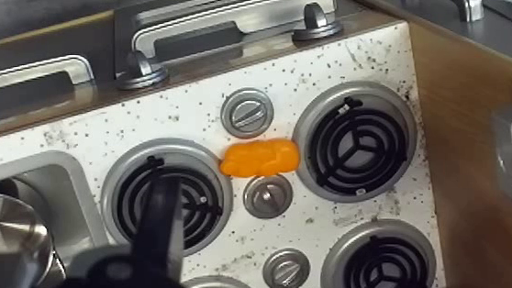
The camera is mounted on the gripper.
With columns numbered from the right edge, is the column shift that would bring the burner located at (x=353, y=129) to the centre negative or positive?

positive

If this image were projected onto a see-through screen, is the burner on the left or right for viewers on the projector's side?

right

